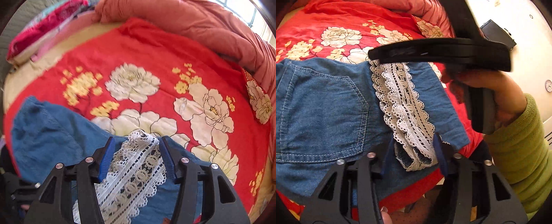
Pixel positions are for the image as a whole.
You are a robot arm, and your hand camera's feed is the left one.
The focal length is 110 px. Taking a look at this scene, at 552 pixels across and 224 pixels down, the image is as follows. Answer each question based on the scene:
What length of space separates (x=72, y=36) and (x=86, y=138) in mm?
632

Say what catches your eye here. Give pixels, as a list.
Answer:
- pink-red duvet (207, 26)
- lace (138, 165)

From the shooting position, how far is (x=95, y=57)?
24.4 centimetres

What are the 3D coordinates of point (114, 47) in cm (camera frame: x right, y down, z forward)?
(-7.2, -20.7, 28.1)

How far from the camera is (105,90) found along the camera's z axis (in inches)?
8.14

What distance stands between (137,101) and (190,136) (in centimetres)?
11.7

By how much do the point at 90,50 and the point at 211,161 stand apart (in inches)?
16.27

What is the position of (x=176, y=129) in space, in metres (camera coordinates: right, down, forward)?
(0.067, 0.027, 0.172)

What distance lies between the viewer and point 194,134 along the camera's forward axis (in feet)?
0.552

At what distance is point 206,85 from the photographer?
23.0 centimetres

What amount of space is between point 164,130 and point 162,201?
0.114 metres

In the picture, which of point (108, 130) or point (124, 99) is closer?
point (108, 130)

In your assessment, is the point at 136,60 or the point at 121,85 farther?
the point at 136,60

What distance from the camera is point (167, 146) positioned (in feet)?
0.316

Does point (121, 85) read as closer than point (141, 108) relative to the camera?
No

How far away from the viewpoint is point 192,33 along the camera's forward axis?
26.7 cm

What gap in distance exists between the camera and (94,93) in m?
0.202

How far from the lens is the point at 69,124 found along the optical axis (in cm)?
13.9
